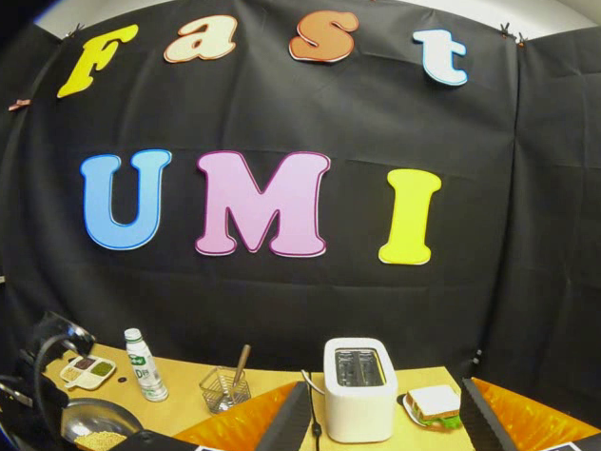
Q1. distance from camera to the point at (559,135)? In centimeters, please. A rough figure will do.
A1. 72 cm

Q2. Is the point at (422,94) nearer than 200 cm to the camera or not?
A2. yep

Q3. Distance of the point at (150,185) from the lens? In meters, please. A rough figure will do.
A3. 0.87 m

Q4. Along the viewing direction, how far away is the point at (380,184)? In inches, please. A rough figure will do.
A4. 35 in

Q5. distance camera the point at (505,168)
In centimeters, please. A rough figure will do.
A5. 89 cm

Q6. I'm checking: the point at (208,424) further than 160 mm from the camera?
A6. nope

